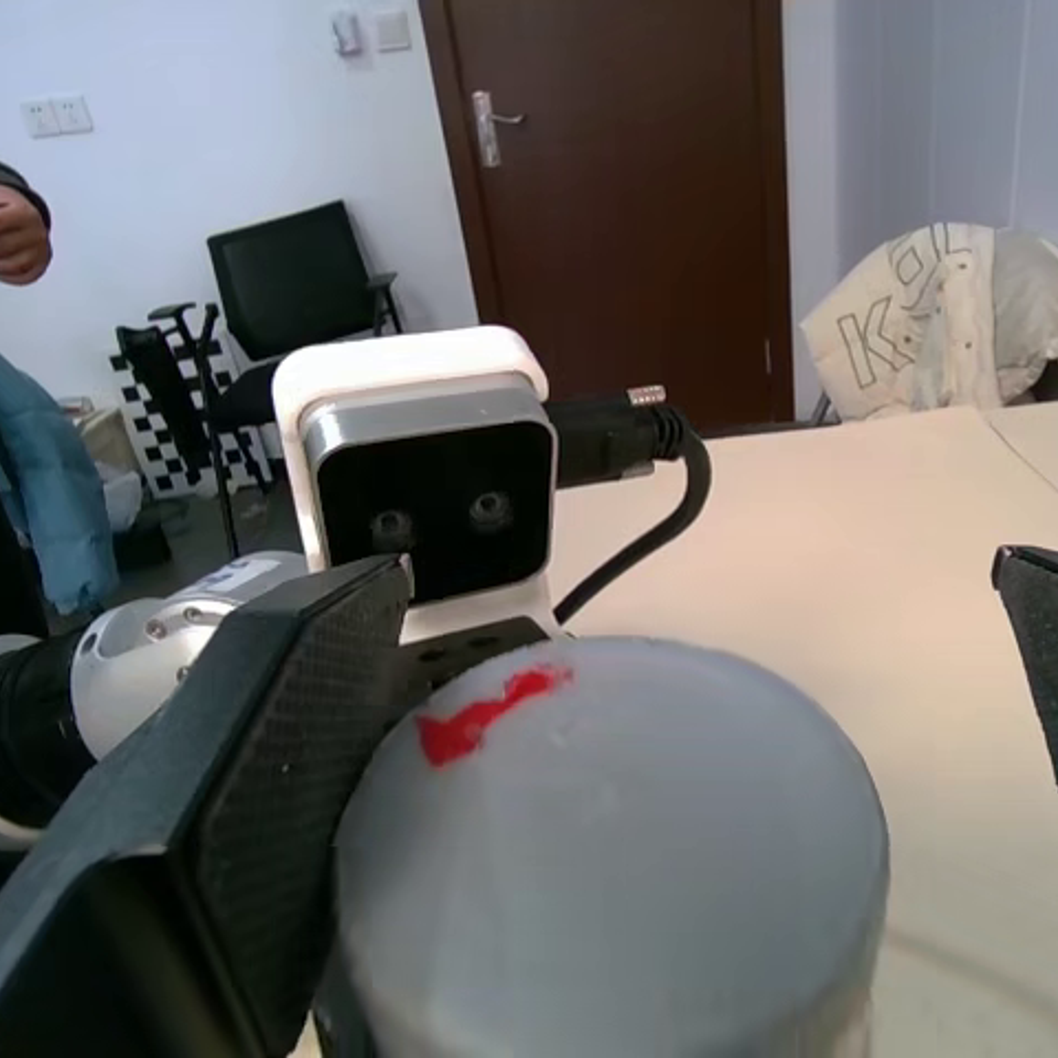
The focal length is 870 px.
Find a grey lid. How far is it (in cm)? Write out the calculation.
Pixel: (638, 865)
Edge pixels: (338, 848), (887, 848)
Size in pixels = 887 - 338 = 549 px
Actual size ~ 4.6 cm
Distance = focal length * actual size / size in pixels = 870 * 4.6 / 549 = 7.3 cm
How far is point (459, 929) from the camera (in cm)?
6.8
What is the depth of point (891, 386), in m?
1.473
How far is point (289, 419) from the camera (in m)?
0.143
